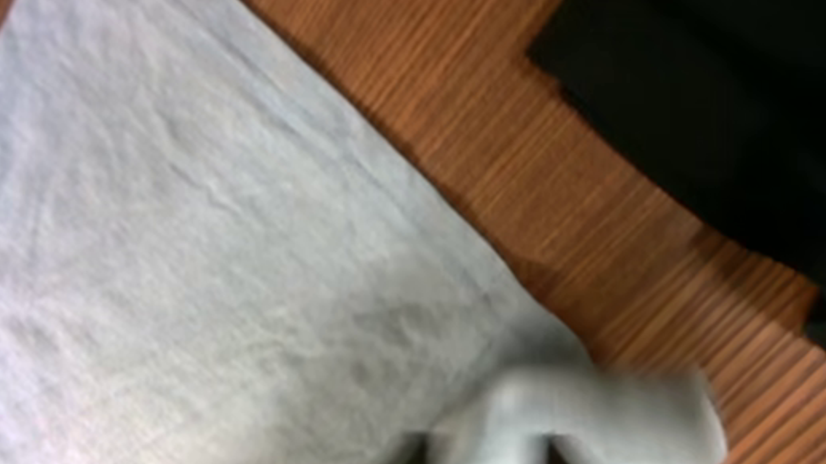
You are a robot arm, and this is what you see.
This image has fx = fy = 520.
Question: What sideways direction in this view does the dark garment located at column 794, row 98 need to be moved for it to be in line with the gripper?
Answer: left

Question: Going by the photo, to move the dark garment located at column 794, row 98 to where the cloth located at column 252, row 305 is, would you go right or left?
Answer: left

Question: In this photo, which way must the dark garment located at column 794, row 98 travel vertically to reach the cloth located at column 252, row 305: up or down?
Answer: down

